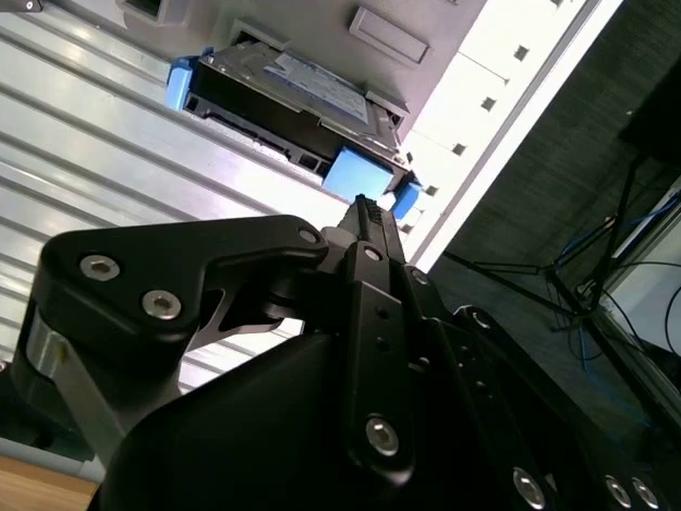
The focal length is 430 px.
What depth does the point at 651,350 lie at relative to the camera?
1345 mm

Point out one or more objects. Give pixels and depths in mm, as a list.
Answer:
- silver disk (290, 98): 184 mm

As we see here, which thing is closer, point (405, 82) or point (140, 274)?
point (140, 274)

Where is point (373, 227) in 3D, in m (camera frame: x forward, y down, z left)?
(0.143, -0.009, -0.011)

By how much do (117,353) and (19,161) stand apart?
1.235ft

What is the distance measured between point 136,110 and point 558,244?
1280 millimetres

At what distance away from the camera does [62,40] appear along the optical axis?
1.009 feet

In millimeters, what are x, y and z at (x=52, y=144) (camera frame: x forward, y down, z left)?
(345, -90, 234)

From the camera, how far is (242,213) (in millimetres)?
373

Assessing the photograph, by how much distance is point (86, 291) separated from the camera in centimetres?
6.9

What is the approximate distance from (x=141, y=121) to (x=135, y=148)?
2.4cm

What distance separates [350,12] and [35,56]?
0.767 feet

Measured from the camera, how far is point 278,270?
109 millimetres

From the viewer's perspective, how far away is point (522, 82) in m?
0.319

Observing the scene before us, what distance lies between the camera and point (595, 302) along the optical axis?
100.3 cm

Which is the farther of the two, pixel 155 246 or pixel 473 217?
pixel 473 217

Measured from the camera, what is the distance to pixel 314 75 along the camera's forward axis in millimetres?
260

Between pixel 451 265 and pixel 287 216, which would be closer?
pixel 287 216
